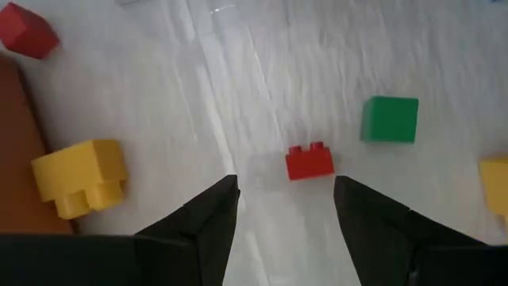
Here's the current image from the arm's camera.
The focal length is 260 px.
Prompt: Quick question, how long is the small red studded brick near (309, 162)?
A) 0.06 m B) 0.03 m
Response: B

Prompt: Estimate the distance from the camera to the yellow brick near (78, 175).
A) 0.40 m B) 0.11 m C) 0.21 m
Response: C

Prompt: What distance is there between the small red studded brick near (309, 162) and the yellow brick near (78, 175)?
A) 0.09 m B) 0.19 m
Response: B

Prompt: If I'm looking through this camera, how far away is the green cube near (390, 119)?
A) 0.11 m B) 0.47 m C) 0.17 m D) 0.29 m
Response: C

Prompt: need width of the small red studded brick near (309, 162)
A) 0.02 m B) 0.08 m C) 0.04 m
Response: A

